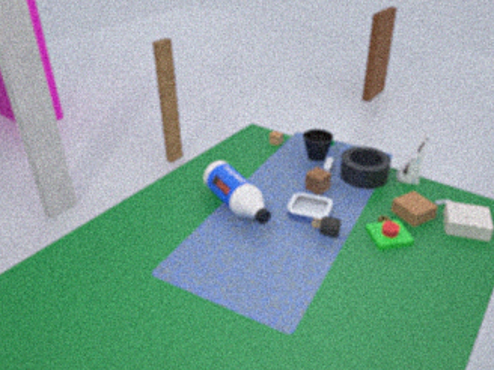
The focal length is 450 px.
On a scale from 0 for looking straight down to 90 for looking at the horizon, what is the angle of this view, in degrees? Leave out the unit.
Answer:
56
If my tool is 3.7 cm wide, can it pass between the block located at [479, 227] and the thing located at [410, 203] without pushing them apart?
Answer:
No.
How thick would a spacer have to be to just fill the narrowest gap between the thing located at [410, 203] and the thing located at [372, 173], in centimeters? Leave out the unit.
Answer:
7.5
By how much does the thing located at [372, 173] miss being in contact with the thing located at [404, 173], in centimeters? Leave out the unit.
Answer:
2.1
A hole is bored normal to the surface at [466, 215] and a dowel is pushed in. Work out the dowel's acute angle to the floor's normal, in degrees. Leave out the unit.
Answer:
1
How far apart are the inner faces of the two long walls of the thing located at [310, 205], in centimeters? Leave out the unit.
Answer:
5.5
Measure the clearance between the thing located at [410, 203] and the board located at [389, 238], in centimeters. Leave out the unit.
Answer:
2.2
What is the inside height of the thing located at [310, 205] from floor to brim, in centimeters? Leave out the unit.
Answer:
1.2
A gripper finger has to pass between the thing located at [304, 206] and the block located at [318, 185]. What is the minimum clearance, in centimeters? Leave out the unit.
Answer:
3.1
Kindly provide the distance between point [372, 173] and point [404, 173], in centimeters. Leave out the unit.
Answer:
8.6
